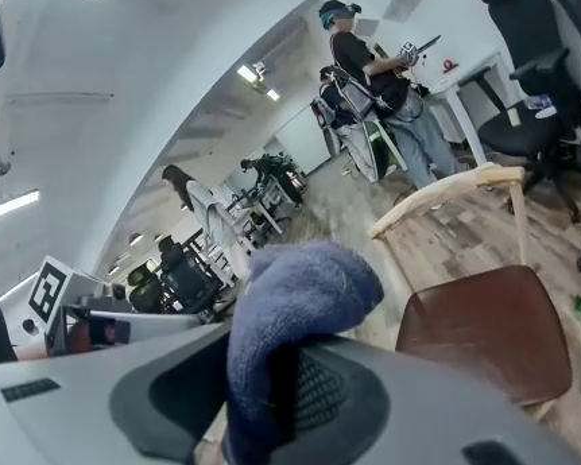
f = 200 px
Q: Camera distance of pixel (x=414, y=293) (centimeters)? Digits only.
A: 57.2
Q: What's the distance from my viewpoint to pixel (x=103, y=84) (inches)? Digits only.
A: 64.8
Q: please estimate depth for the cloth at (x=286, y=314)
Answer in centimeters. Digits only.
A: 7.7
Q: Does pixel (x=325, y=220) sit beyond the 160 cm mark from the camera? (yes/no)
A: yes
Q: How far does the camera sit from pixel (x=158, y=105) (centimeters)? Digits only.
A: 200.2
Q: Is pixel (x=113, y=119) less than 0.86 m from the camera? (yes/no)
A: no
